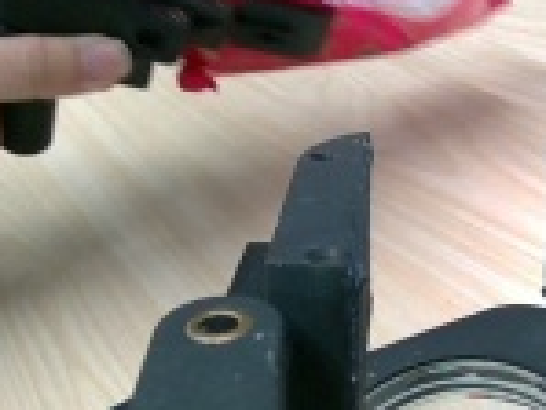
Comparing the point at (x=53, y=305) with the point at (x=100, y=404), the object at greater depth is the point at (x=53, y=305).
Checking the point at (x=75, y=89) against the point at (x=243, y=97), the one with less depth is the point at (x=75, y=89).
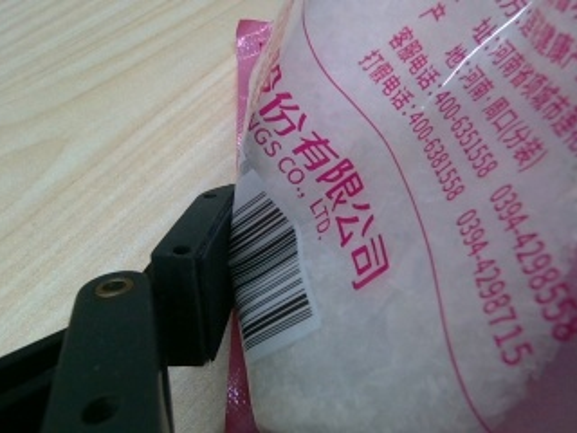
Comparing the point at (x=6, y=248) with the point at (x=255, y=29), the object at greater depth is the point at (x=255, y=29).
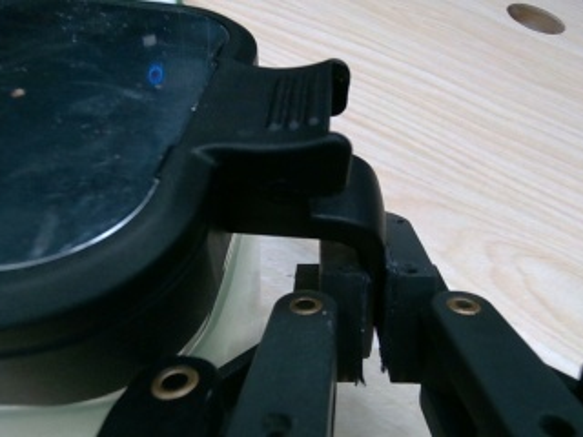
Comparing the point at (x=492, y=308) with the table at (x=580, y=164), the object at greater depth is the table at (x=580, y=164).
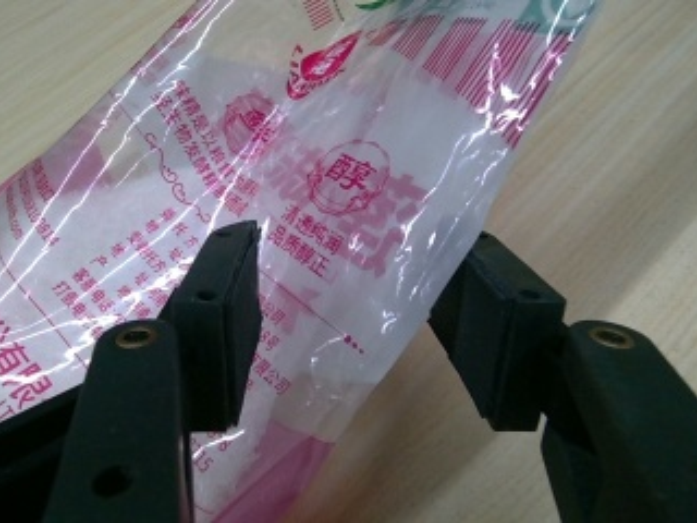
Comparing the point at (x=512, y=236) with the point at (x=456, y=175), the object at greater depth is the point at (x=512, y=236).
